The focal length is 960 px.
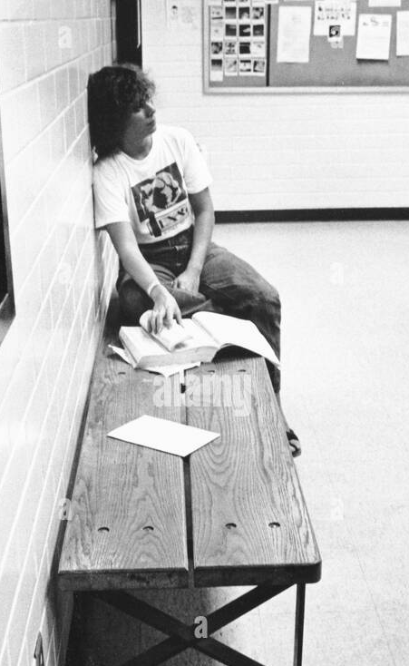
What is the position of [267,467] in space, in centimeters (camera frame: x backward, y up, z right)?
(-220, -31, 15)

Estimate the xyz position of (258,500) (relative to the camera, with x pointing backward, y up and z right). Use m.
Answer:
(-2.04, -0.36, 0.12)

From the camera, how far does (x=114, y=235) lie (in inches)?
123

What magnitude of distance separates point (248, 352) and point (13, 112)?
1.46m

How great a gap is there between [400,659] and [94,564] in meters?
0.85

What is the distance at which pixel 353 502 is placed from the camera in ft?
9.79

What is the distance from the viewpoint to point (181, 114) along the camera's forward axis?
7.15m

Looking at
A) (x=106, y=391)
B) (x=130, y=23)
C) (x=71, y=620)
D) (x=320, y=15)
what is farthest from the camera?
(x=320, y=15)

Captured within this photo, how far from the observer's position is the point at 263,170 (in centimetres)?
722

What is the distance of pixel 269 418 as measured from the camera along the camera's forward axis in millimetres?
2477

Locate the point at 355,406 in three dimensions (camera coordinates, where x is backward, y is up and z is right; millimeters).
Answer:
(-3771, -291, 591)

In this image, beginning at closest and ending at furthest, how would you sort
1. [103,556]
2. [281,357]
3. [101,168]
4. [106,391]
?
[103,556], [106,391], [101,168], [281,357]

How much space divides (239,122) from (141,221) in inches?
156

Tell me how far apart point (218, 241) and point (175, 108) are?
46.9 inches

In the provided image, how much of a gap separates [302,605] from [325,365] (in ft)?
7.76

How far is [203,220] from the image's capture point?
350 centimetres

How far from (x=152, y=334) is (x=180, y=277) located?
46 centimetres

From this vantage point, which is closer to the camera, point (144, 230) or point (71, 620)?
point (71, 620)

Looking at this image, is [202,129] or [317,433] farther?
[202,129]

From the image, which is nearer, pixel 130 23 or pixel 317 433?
pixel 317 433

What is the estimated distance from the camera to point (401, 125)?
7189 millimetres

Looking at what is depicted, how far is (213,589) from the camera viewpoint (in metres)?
2.49

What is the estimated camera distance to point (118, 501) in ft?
6.72
